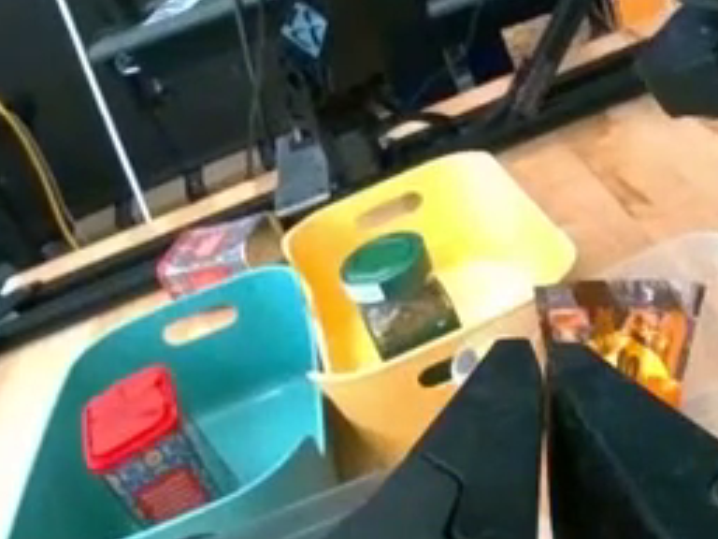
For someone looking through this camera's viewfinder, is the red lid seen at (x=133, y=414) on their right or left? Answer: left
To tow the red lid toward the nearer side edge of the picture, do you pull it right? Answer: no
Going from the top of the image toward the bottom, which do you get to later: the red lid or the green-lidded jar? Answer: the red lid
